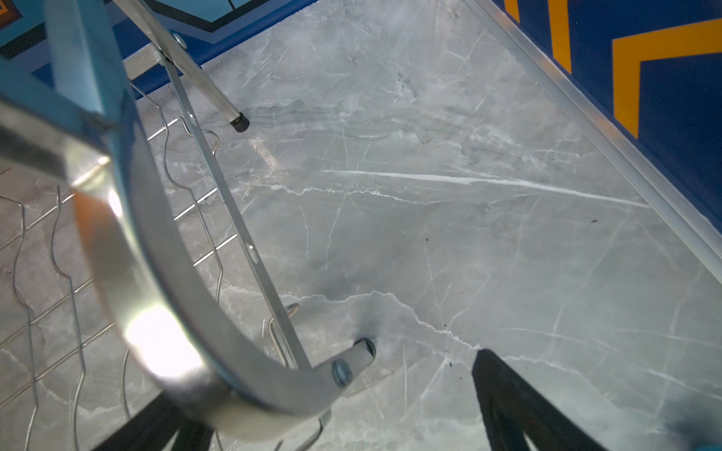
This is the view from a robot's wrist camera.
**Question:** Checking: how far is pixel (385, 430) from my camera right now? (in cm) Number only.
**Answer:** 15.8

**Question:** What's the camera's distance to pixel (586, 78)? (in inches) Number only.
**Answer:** 9.4

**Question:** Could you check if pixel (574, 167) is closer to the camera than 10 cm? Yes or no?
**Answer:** No.

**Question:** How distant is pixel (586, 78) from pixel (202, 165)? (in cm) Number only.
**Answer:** 37.9

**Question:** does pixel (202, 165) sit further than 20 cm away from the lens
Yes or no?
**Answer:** Yes.

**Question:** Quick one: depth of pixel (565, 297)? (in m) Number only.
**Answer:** 0.161

